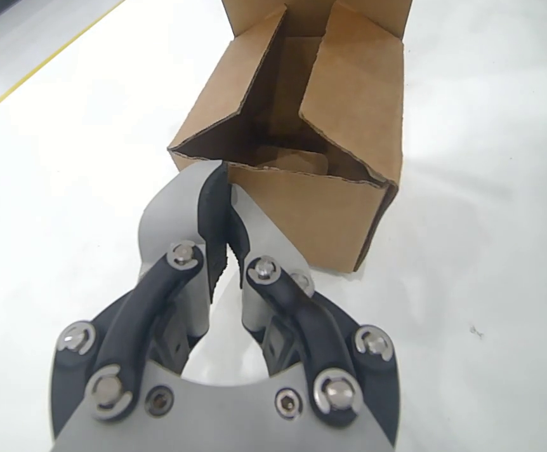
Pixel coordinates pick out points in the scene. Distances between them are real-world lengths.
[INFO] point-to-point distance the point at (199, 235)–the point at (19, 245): 20 centimeters.
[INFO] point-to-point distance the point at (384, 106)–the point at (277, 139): 10 centimeters.
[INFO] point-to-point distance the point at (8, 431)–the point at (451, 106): 34 centimeters.
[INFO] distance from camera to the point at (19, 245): 21 centimeters.
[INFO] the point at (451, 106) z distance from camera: 21 centimeters.
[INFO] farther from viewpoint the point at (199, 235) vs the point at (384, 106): The point at (384, 106).
